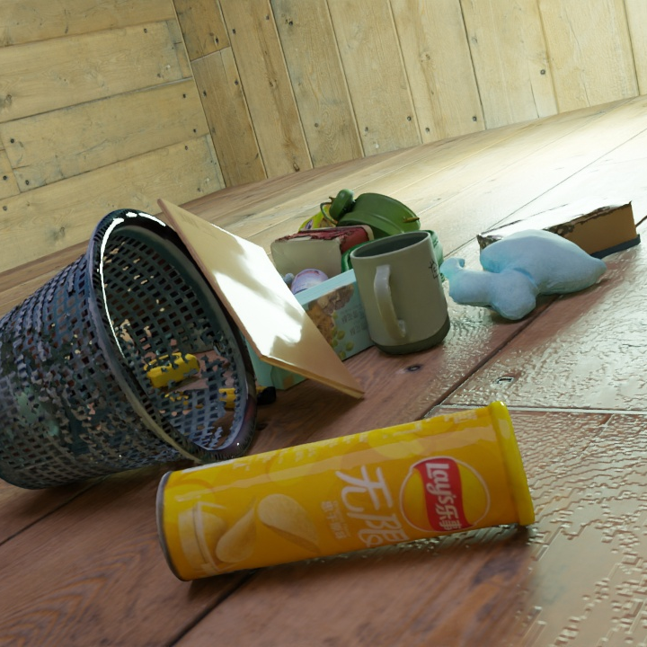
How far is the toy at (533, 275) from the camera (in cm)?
86.0
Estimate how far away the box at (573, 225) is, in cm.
96.7
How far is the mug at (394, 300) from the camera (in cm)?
81.4
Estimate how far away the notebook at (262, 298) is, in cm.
74.1
